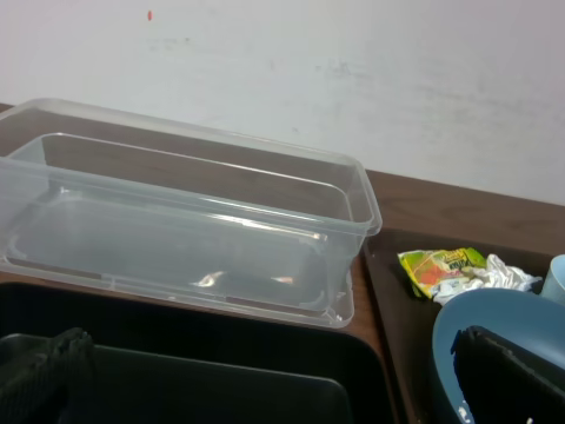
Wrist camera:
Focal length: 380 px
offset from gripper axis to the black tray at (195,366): left: 54 mm, down: 140 mm
